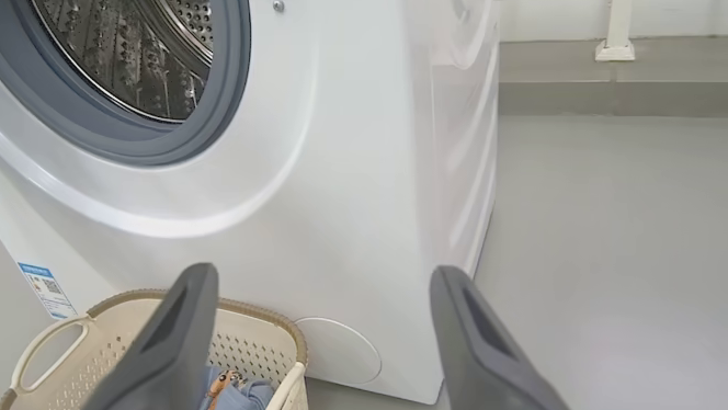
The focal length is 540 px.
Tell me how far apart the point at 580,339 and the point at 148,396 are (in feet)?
2.264

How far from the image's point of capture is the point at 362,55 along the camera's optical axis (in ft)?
1.272

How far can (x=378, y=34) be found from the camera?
37.7cm

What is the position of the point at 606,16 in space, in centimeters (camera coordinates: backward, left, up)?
(-122.2, -51.1, 39.9)

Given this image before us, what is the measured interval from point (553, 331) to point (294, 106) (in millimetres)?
457

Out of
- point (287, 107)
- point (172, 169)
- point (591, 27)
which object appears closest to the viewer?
point (287, 107)

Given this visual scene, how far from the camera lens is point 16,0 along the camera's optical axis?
55.5cm

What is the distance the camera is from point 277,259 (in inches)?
21.02

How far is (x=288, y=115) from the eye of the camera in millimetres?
454

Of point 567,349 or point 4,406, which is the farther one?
point 567,349

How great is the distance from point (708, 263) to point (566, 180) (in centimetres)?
27.4

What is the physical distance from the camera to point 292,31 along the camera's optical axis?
16.32 inches

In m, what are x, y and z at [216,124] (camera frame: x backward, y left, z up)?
(-0.486, 0.136, 0.074)

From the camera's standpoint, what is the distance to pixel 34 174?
0.599 meters

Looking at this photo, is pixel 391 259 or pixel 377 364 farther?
pixel 377 364

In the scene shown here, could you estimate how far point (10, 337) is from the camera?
80.2 cm

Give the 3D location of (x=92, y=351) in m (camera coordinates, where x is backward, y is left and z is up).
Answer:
(-0.602, 0.323, -0.173)

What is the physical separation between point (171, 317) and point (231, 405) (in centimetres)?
47.2

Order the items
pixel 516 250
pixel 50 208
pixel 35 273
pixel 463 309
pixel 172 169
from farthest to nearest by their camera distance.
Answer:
pixel 516 250, pixel 35 273, pixel 50 208, pixel 172 169, pixel 463 309

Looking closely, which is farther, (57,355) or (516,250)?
(516,250)

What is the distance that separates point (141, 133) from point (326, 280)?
0.250 m

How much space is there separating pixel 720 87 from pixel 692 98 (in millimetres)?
48

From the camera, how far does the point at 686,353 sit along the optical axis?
0.647 metres
